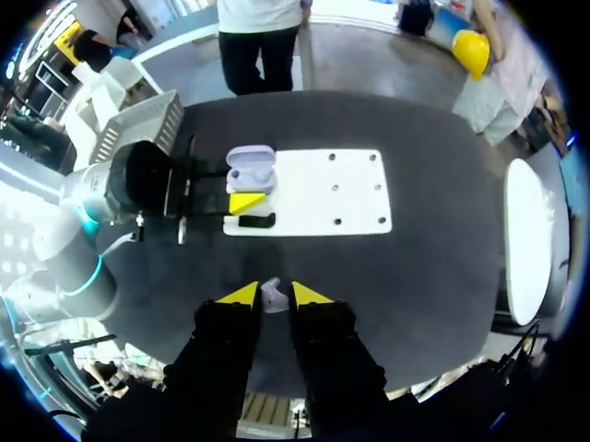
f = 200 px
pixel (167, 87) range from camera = 1.087 m
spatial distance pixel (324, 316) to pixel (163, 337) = 0.425 m
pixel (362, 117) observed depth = 0.361 m
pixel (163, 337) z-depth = 0.306 m
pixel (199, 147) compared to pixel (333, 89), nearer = pixel (199, 147)
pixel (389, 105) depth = 0.361 m
